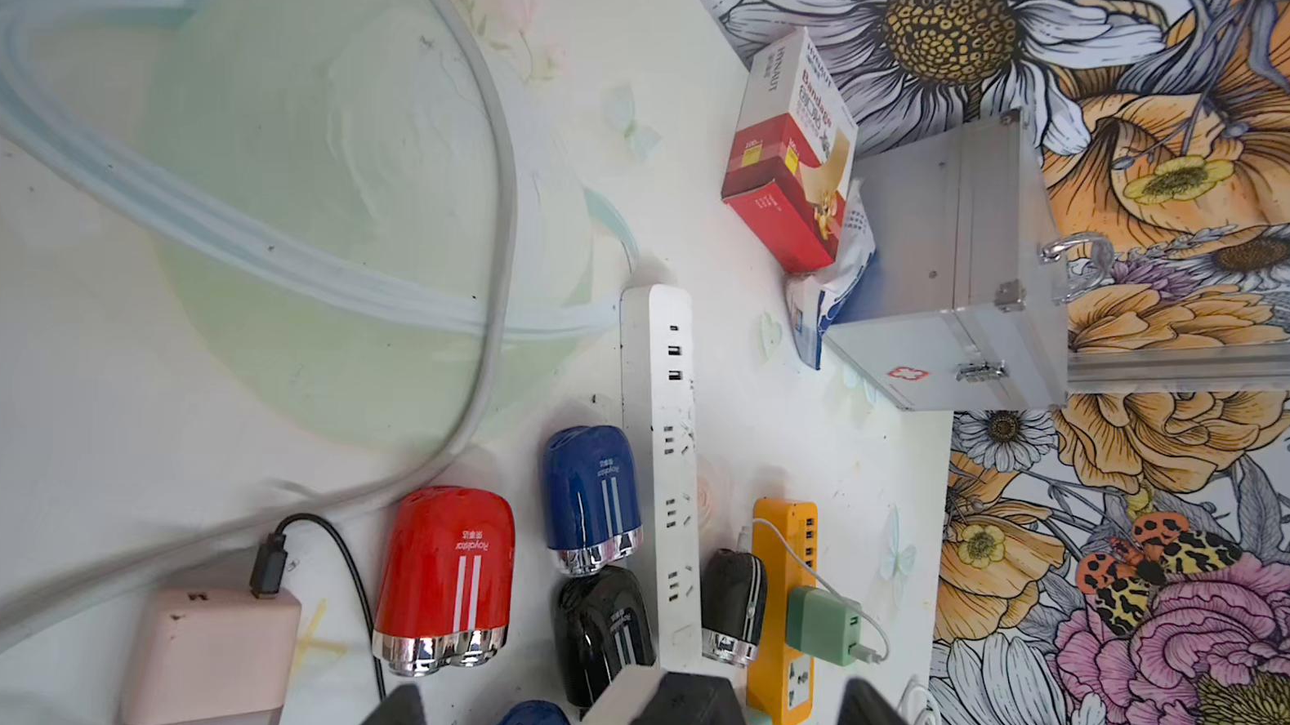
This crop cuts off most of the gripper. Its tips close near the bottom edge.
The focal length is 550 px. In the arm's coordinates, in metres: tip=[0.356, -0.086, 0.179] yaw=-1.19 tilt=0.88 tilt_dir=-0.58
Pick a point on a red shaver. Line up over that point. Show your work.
Red shaver: pixel (442, 575)
Spot straight below the gripper: (335, 542)
Error right in the picture ≈ 0.031 m
Error up in the picture ≈ -0.012 m
Picture right, in the arm's axes = (cos(yaw), sin(yaw)) = (cos(-1.19), sin(-1.19)) = (0.372, -0.928)
Picture up, in the arm's axes = (-sin(yaw), cos(yaw)) = (0.928, 0.372)
Move = error right × picture right + error up × picture up = 0.031 × (0.372, -0.928) + (-0.012) × (0.928, 0.372) = (0.000, -0.033) m
Target = tip + move = (0.356, -0.086) + (0.000, -0.033) = (0.356, -0.119) m
Length of the move = √(0.000² + (-0.033)²) = 0.033 m
Lined up already (within 0.02 m)? 0.033 ≥ 0.02, so no
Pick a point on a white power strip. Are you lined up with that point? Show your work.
White power strip: pixel (663, 441)
Spot straight below the gripper: (335, 542)
Error right in the picture ≈ 0.172 m
Error up in the picture ≈ 0.029 m
Picture right, in the arm's axes = (cos(yaw), sin(yaw)) = (cos(-1.19), sin(-1.19)) = (0.372, -0.928)
Picture up, in the arm's axes = (-sin(yaw), cos(yaw)) = (0.928, 0.372)
Move = error right × picture right + error up × picture up = 0.172 × (0.372, -0.928) + 0.029 × (0.928, 0.372) = (0.091, -0.149) m
Target = tip + move = (0.356, -0.086) + (0.091, -0.149) = (0.447, -0.235) m
Length of the move = √(0.091² + (-0.149)²) = 0.175 m
Lined up (within 0.02 m)? 0.175 ≥ 0.02, so no
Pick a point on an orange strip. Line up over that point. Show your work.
Orange strip: pixel (783, 611)
Spot straight below the gripper: (335, 542)
Error right in the picture ≈ 0.298 m
Error up in the picture ≈ -0.098 m
Picture right, in the arm's axes = (cos(yaw), sin(yaw)) = (cos(-1.19), sin(-1.19)) = (0.372, -0.928)
Picture up, in the arm's axes = (-sin(yaw), cos(yaw)) = (0.928, 0.372)
Move = error right × picture right + error up × picture up = 0.298 × (0.372, -0.928) + (-0.098) × (0.928, 0.372) = (0.020, -0.313) m
Target = tip + move = (0.356, -0.086) + (0.020, -0.313) = (0.376, -0.399) m
Length of the move = √(0.020² + (-0.313)²) = 0.314 m
Lined up already (within 0.02 m)? 0.314 ≥ 0.02, so no
